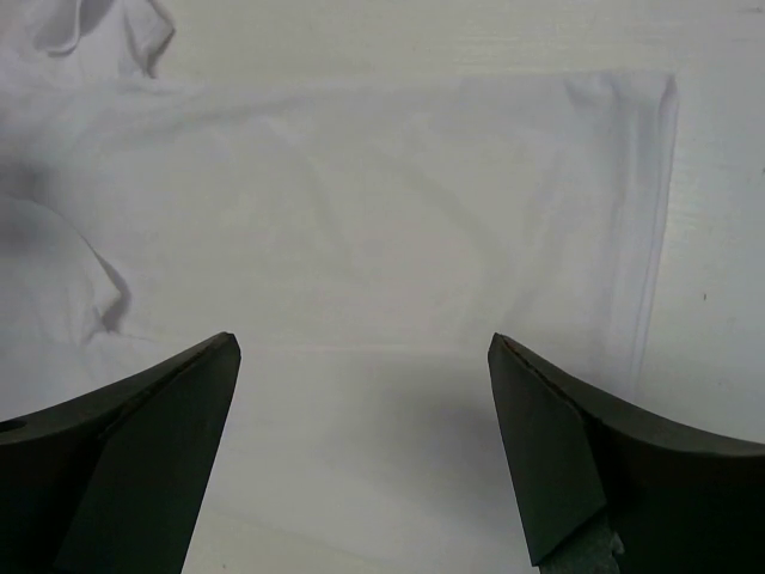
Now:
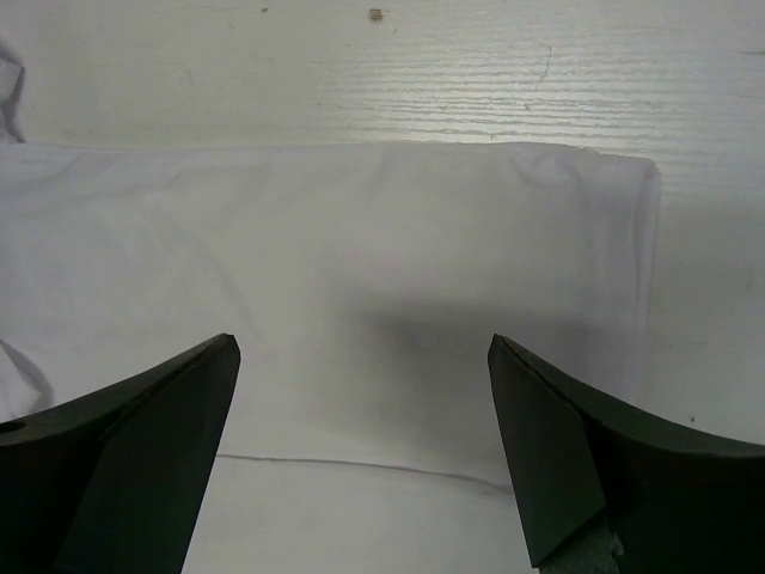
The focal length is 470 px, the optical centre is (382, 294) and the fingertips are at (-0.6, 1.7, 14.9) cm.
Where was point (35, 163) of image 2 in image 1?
[166, 94]
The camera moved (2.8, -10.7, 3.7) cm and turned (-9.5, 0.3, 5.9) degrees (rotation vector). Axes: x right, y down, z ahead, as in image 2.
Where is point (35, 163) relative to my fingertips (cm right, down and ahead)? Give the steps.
Match in image 1: (166, 94)
Lens distortion: small
Corrected for the turn = (166, 94) rotated by (9.5, -0.3, -5.9) degrees = (119, 20)
Parallax in y = 20 - 163 = -143 px
Pixels from centre = 20 - 294 = -274 px
Depth = (focal length * move down - pixels from centre * move ahead) / parallax = (470 * (-10.7) - (-274) * 3.7) / (-143) = (-5029 - (-1013.8)) / (-143) = -4015.2 / (-143) = 28.1 cm
Right of the camera ≈ -21.1 cm
Down from the camera ≈ -8.0 cm
Offset = (right, down, depth) - fingertips = (-21.1, -8.0, 28.1) - (-0.6, 1.7, 14.9) = (-20.5, -9.7, 13.2) cm
Would the fingertips close on that exact spot? no
